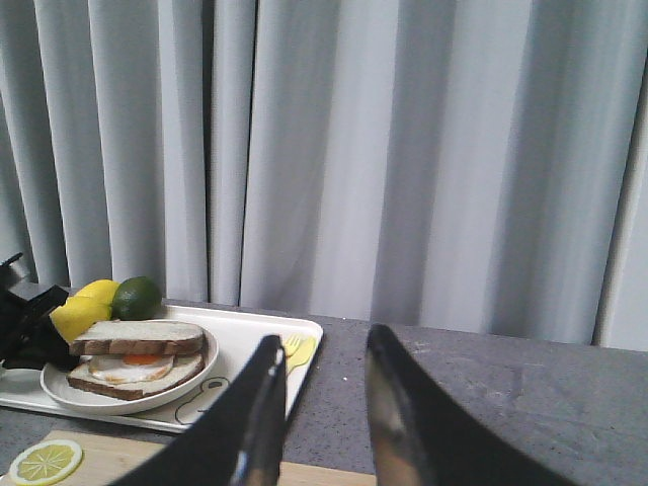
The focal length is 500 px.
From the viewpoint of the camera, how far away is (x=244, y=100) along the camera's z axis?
2.399 ft

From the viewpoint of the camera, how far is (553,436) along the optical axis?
53.7cm

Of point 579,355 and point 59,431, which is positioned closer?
point 59,431

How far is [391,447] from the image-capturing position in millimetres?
87

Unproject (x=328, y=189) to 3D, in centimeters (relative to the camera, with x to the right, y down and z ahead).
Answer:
(1.2, -6.7, 79.7)

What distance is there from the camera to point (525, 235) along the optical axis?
73.5 centimetres

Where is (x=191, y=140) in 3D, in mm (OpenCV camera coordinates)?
(-195, -138, 756)

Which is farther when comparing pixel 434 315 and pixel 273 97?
pixel 434 315

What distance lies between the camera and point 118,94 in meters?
0.77

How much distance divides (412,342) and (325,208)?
0.25 meters

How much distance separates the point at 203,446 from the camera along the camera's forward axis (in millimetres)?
70

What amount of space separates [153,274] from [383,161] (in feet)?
1.49

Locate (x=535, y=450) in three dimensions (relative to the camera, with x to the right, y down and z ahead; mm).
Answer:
(219, 224, 515)

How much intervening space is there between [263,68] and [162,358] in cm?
41.3

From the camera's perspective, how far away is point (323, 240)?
0.82 meters

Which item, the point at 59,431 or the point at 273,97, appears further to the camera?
the point at 273,97

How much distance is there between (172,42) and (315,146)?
0.25m

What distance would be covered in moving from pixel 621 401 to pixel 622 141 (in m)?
0.33

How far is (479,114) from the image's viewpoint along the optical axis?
0.69m

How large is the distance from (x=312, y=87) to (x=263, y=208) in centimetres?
19.6

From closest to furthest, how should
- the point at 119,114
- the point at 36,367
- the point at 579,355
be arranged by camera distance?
1. the point at 36,367
2. the point at 579,355
3. the point at 119,114

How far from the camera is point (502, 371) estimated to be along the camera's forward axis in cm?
65.8

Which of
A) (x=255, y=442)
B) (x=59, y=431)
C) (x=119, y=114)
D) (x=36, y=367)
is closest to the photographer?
(x=255, y=442)
